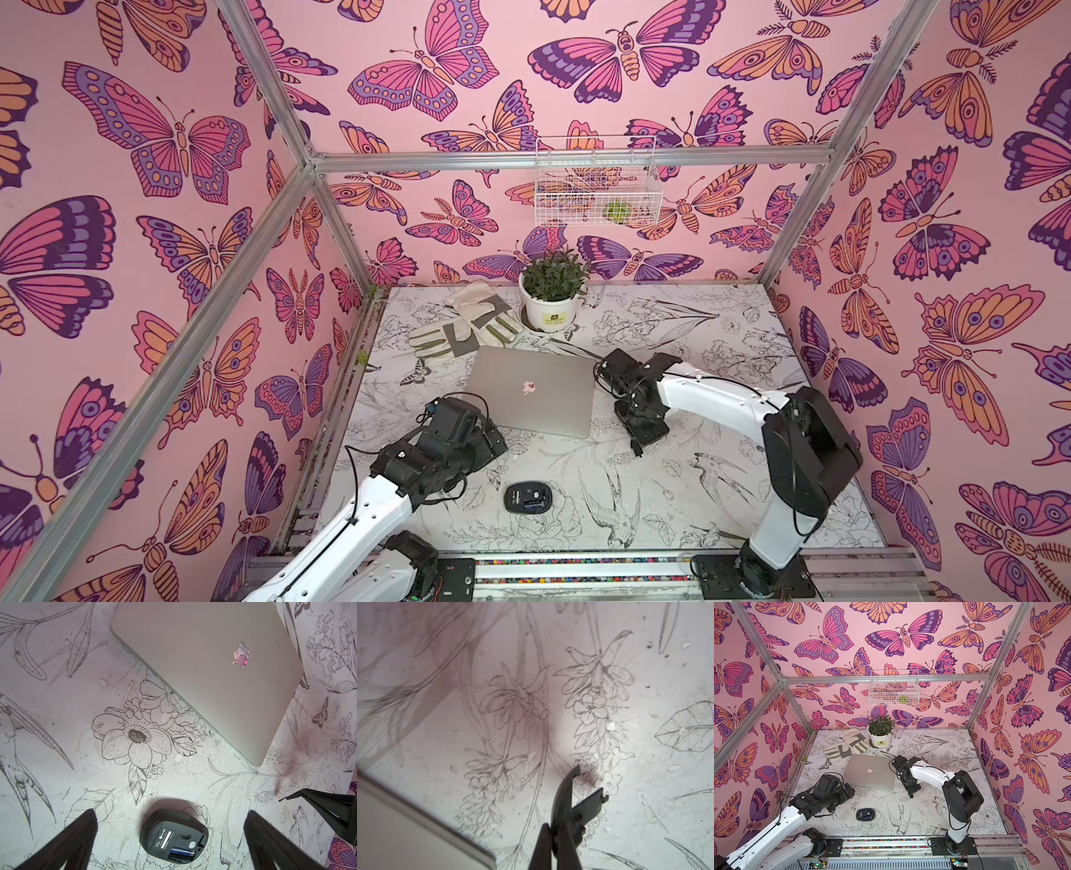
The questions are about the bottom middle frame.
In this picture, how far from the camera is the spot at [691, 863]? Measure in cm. It's about 14.9 cm away.
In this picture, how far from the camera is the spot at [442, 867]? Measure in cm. It's about 17.6 cm away.
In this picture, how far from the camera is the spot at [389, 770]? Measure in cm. It's about 16.0 cm away.
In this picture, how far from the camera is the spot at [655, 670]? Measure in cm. It's about 10.2 cm away.
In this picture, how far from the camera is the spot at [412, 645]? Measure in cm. It's about 12.1 cm away.
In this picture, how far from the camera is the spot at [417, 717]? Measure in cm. It's about 13.8 cm away.
